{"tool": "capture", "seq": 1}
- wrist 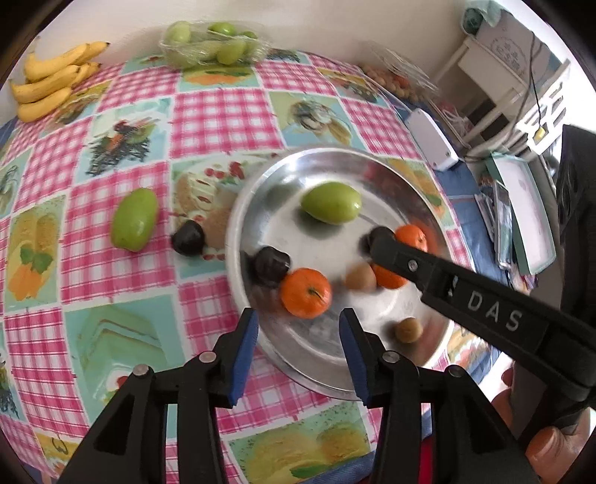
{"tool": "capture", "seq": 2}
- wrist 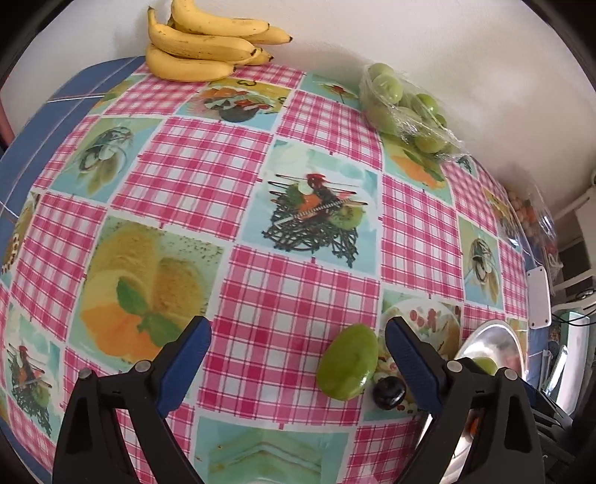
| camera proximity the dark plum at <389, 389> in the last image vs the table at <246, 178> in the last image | The dark plum. |
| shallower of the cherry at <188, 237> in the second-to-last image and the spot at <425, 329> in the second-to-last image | The cherry at <188, 237> in the second-to-last image. |
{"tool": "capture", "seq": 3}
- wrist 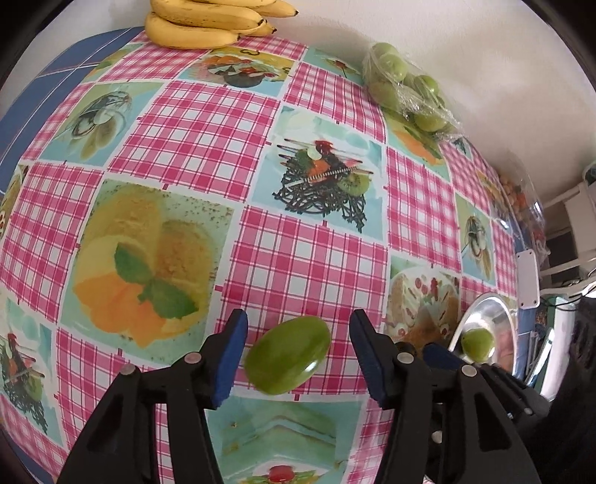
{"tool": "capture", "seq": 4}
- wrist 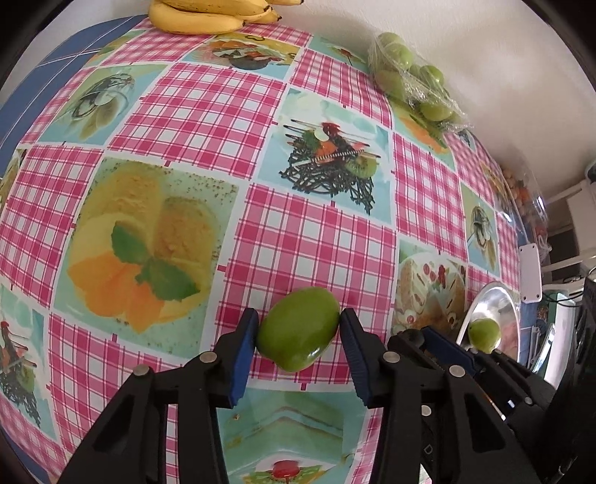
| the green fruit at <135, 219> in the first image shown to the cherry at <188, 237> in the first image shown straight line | 4.6 centimetres. |
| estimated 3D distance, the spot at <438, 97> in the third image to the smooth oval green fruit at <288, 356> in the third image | 44.9 centimetres. |
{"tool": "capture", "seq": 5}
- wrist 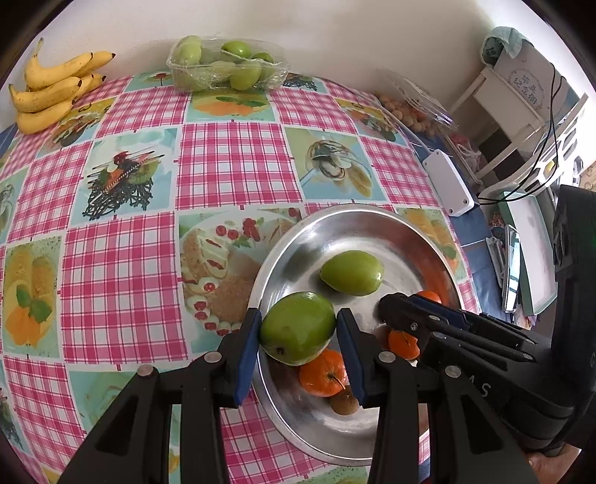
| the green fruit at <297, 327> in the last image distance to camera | 10.1 centimetres. |
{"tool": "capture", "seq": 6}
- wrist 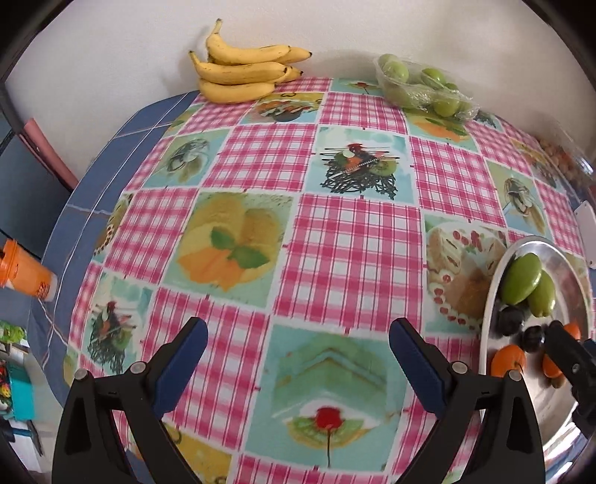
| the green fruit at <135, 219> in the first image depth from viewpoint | 13.6 centimetres. |
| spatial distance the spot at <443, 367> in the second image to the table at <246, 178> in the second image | 19.3 centimetres. |
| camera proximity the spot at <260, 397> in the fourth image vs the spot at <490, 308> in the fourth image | The spot at <260, 397> in the fourth image. |
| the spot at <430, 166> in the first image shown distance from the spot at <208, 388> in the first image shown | 41.7 centimetres. |
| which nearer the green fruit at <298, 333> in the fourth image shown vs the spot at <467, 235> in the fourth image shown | The green fruit at <298, 333> in the fourth image shown. |
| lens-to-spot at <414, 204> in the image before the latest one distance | 29.0 centimetres. |
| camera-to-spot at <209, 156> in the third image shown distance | 15.8 centimetres. |
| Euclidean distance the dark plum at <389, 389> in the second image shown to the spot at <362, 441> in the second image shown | 5.5 centimetres. |
